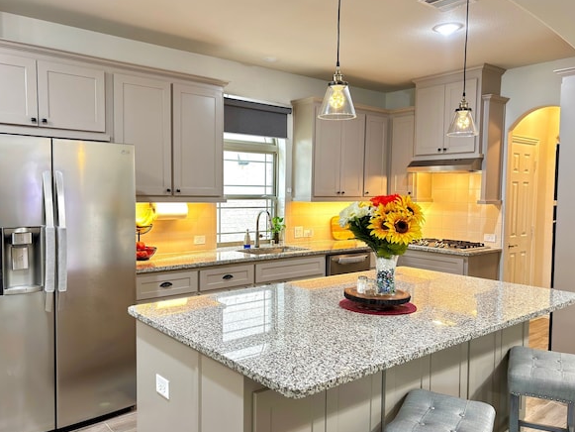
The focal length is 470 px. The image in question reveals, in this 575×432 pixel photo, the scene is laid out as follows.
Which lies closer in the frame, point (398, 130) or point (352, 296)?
point (352, 296)

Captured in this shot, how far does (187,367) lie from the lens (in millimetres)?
1850

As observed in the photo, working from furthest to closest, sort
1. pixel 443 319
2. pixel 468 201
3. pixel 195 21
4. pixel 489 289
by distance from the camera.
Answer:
pixel 468 201 → pixel 195 21 → pixel 489 289 → pixel 443 319

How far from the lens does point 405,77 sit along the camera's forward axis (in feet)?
16.5

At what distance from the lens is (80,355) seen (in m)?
2.91

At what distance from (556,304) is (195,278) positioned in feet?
7.84

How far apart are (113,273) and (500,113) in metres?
3.94

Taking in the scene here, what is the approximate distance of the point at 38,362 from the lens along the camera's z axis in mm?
2754

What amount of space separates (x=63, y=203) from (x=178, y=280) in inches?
42.2

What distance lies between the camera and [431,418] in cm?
182

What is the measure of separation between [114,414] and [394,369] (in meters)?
2.03

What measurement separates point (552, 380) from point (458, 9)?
7.63 ft

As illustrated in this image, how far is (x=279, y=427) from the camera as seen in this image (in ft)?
5.34

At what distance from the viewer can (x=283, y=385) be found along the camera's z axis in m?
1.35

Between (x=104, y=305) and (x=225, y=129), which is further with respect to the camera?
(x=225, y=129)

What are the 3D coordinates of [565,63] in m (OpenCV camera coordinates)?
(2.52, -1.38, 4.33)

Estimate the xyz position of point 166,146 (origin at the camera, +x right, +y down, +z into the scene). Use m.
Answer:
(-0.95, -0.55, 3.68)

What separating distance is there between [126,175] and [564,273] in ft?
10.9

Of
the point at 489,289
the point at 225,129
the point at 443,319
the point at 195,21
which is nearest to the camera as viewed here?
the point at 443,319

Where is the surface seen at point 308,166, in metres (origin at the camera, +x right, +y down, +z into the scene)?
(0.21, -0.50, 4.78)

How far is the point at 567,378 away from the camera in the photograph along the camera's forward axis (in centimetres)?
230

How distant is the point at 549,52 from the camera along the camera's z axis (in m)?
4.11

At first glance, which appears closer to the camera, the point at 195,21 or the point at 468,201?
the point at 195,21
